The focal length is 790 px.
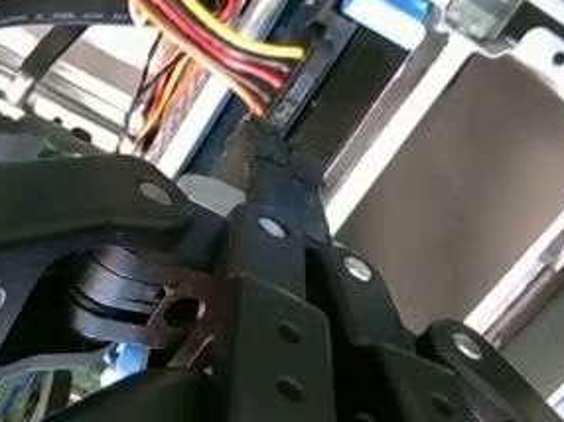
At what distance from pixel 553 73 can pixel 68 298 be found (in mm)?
114

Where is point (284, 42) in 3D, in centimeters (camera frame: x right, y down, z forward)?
(0.0, -3.6, 17.2)

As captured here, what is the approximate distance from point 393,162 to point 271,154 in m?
0.19

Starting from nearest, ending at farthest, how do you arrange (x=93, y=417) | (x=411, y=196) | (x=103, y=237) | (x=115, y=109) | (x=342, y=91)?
(x=93, y=417)
(x=103, y=237)
(x=342, y=91)
(x=411, y=196)
(x=115, y=109)

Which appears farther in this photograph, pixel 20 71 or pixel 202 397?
pixel 20 71

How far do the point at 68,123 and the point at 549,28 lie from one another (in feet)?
0.71

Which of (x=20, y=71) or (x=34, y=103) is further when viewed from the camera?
(x=34, y=103)

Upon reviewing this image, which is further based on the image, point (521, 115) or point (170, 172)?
point (521, 115)

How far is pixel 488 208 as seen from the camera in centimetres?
24.6

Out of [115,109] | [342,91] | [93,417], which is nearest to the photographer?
[93,417]

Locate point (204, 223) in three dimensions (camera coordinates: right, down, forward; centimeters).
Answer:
(-1.2, 0.2, 12.0)

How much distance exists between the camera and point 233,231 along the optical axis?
11.6 centimetres

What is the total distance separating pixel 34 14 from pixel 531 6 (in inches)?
4.57

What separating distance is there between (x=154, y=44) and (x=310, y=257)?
0.652ft

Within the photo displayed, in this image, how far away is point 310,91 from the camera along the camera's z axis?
166 millimetres

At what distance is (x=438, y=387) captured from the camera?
0.321 feet

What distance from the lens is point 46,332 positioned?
0.11m

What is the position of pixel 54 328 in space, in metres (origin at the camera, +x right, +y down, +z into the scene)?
(-0.032, 0.017, 0.108)

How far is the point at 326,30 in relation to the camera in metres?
0.17

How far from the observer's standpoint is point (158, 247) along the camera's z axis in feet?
0.36

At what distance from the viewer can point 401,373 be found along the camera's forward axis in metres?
0.10

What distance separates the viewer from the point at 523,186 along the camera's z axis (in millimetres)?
232

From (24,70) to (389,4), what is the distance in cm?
14.7
